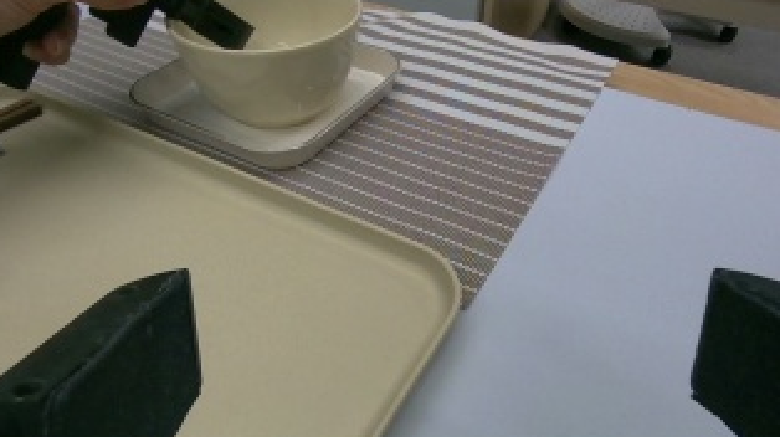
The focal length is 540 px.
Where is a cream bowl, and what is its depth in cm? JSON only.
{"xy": [272, 83], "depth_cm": 31.6}
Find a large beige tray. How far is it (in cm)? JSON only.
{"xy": [100, 209], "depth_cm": 30.0}
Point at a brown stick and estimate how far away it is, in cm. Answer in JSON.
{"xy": [16, 112], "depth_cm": 36.3}
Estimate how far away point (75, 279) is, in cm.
26.5
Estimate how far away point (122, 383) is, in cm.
6.6
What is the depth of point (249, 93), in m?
0.322
